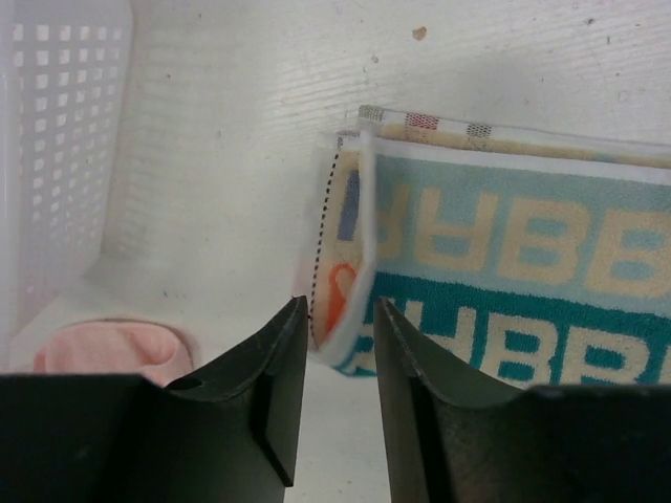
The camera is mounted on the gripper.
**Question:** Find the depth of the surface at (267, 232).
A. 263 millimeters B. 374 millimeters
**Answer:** A

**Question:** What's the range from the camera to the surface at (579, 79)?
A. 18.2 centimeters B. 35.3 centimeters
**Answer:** A

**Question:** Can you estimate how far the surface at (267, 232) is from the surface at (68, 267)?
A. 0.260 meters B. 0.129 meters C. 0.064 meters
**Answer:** B

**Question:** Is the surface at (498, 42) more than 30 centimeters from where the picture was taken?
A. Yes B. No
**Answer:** B

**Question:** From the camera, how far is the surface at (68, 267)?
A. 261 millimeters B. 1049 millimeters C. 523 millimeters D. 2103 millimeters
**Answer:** A

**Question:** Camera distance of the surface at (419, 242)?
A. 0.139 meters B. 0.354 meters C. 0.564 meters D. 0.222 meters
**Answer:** D

